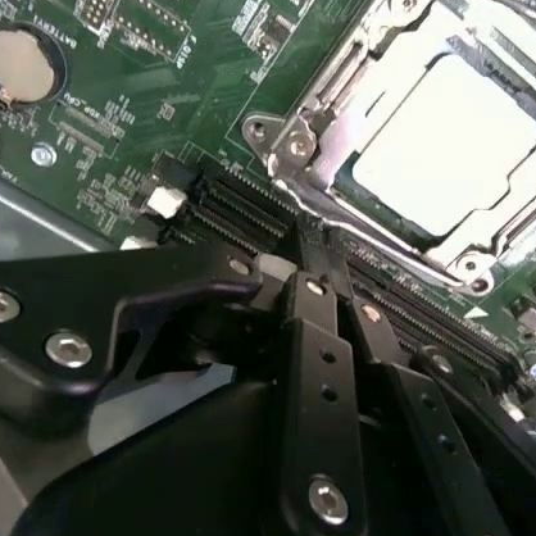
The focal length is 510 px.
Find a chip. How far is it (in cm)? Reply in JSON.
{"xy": [452, 134], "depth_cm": 14.3}
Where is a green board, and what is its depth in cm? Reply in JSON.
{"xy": [177, 90], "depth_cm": 14.9}
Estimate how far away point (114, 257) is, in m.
0.093
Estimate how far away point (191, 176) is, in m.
0.147
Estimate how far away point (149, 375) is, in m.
0.101
